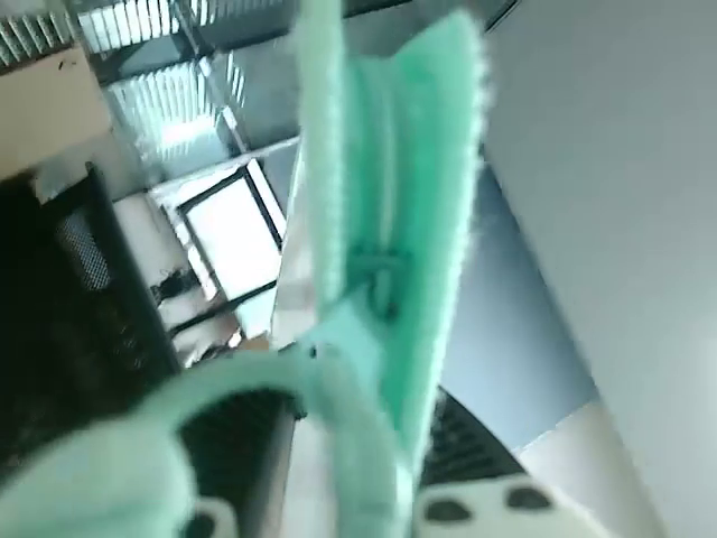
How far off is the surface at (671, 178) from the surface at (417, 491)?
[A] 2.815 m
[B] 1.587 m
B
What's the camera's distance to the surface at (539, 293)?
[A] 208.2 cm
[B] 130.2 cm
A
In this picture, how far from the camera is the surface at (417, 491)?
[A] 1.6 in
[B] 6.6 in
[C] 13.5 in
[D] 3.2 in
D
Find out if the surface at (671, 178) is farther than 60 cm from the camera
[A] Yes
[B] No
A
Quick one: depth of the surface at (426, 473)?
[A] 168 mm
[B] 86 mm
B
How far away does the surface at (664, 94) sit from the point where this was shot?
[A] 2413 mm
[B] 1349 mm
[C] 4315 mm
B
